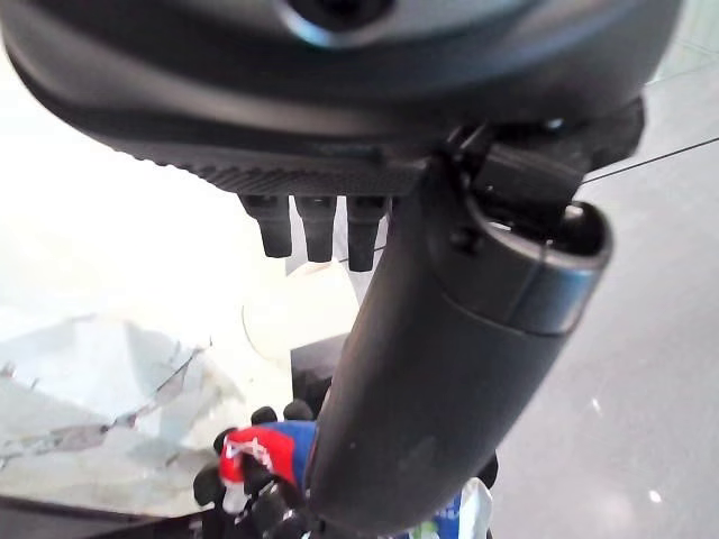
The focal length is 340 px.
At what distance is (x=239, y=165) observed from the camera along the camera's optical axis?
64 millimetres

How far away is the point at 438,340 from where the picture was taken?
0.063 meters

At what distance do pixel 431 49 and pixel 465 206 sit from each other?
0.023m

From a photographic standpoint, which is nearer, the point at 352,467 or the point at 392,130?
the point at 392,130

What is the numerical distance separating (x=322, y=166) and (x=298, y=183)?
0.011 m

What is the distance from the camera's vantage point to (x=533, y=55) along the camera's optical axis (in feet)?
0.136

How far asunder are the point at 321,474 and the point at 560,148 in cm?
11.0

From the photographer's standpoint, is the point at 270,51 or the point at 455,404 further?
the point at 455,404

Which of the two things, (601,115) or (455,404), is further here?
(455,404)

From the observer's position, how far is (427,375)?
0.067 m

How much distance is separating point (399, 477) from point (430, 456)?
1.4 centimetres

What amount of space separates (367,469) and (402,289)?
56mm

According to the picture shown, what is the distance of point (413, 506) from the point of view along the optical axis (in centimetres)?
9.9

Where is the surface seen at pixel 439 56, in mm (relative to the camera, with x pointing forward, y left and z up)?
(44, -10, 29)

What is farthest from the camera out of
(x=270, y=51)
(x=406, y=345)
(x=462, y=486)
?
(x=462, y=486)

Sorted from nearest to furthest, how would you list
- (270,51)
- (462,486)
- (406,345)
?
(270,51), (406,345), (462,486)

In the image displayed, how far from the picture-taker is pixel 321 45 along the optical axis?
1.75 inches

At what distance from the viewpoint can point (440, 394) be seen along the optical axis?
6.8cm

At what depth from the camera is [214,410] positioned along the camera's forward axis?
319 mm

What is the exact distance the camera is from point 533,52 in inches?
1.62

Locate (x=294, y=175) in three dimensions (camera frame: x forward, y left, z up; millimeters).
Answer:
(67, 13, 21)

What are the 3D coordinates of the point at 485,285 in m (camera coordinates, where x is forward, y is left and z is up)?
(0.056, -0.021, -0.001)
